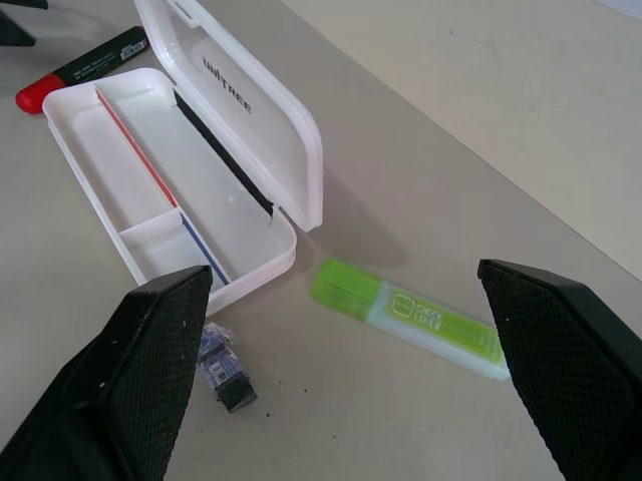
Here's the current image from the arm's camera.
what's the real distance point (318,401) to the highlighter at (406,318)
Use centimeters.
About 5.9 cm
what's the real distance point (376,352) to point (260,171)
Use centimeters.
About 11.7 cm
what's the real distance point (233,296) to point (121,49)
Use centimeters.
About 22.7 cm
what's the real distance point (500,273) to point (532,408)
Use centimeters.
About 3.0 cm
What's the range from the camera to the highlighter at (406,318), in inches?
About 7.8 in
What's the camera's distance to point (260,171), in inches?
About 8.9 in
